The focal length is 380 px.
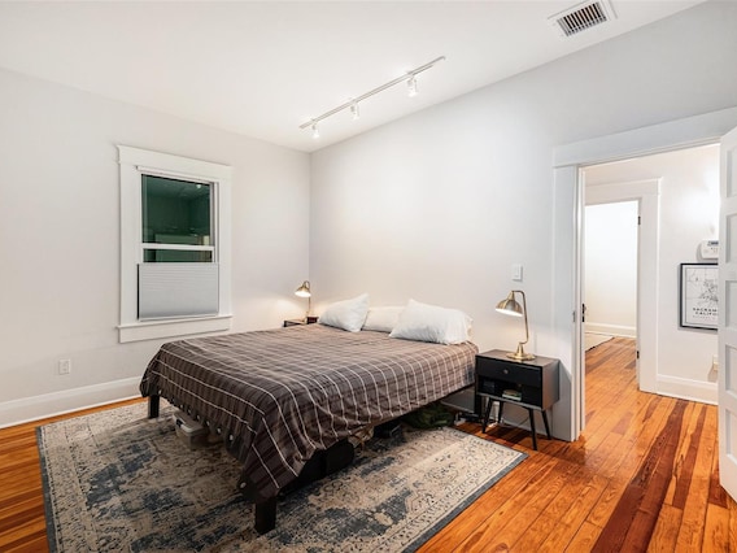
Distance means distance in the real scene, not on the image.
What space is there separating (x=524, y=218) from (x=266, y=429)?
2446mm

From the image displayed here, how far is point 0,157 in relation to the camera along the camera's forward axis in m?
2.94

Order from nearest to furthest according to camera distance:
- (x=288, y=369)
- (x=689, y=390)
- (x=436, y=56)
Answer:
(x=288, y=369), (x=436, y=56), (x=689, y=390)

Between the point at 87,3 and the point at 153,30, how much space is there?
36cm

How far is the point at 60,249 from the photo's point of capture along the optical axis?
10.5 ft

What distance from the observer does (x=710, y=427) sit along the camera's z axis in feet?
9.98

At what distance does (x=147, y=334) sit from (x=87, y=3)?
8.87 feet

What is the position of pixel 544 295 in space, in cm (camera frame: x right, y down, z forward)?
(135, 14, 293)

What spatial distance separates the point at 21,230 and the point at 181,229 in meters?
1.30

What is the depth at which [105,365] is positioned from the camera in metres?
3.49

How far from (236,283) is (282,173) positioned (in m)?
1.54

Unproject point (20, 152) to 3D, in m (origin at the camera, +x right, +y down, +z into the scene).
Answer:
(-2.85, -1.01, 3.02)

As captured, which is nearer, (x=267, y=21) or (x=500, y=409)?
(x=267, y=21)

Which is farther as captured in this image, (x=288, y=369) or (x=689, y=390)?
(x=689, y=390)

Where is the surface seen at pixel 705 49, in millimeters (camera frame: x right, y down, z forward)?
(1987, -1338, 2274)

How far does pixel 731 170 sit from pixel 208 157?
4.35 meters

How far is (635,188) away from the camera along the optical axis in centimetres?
405

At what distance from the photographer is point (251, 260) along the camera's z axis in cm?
454

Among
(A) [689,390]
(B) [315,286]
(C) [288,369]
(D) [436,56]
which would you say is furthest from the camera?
(B) [315,286]

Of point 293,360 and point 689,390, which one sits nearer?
point 293,360

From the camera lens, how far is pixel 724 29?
2209 mm

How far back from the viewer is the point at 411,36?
8.51ft

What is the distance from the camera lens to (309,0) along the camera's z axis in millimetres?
2225
